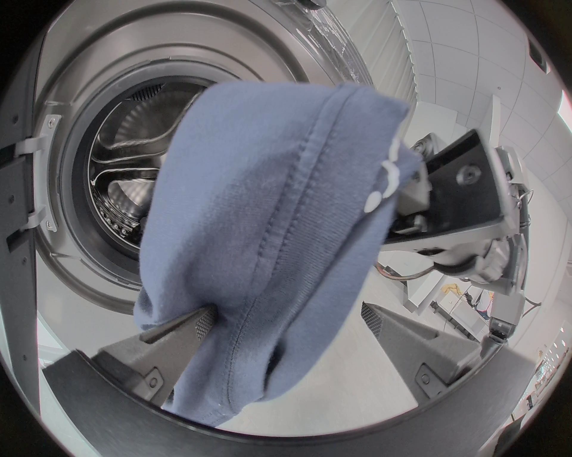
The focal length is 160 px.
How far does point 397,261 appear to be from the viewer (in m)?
2.085

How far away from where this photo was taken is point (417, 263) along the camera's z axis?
76.34 inches

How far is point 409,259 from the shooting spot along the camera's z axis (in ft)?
6.564

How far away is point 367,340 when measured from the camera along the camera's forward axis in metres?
0.676

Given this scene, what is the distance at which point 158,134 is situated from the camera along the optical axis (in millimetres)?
275

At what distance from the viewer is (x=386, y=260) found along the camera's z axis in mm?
2150
